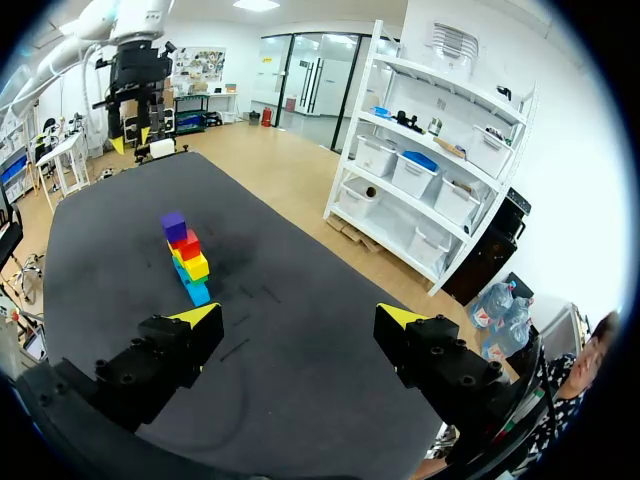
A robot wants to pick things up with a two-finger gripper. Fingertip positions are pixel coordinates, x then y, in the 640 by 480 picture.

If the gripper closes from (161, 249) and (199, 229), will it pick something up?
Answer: Yes

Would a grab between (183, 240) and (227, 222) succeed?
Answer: No

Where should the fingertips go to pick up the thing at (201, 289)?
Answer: [[162, 246], [199, 230]]

